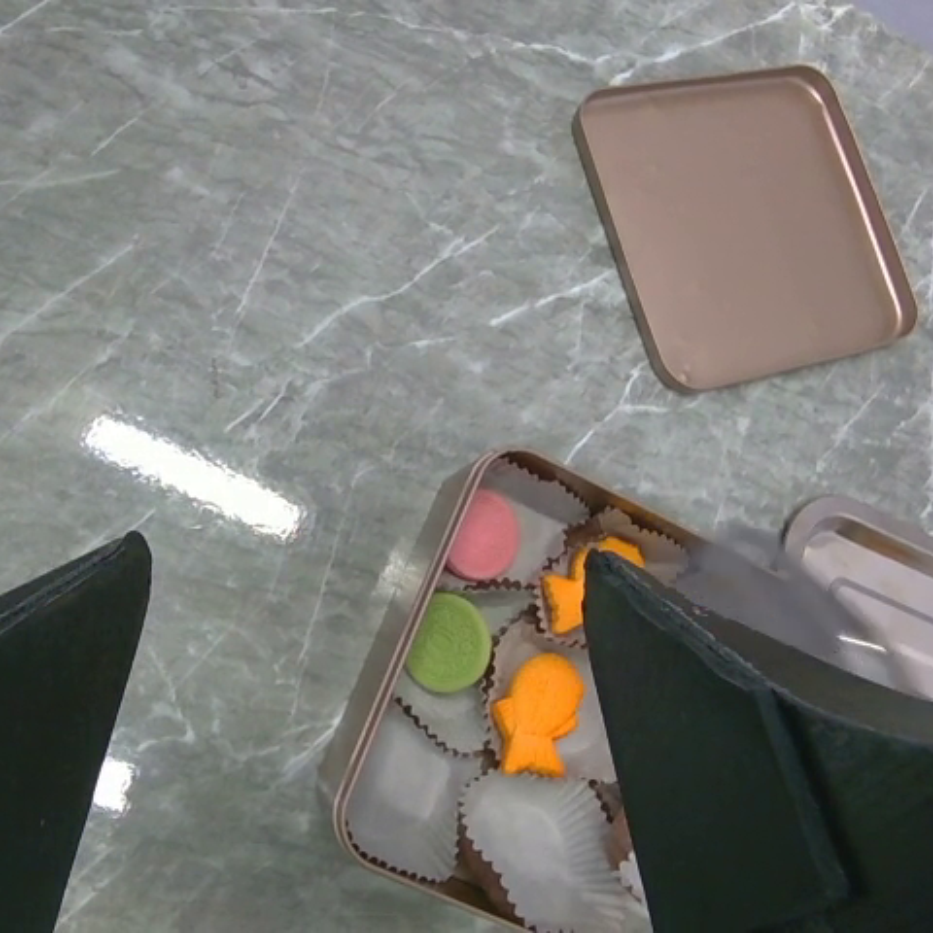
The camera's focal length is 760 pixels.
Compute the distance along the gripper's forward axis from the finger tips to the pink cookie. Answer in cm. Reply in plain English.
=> In the pointing direction, the distance still to close between the jaws and the pink cookie is 12.4 centimetres.
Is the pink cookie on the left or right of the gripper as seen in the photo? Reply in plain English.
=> Relative to my fingers, the pink cookie is on my right.
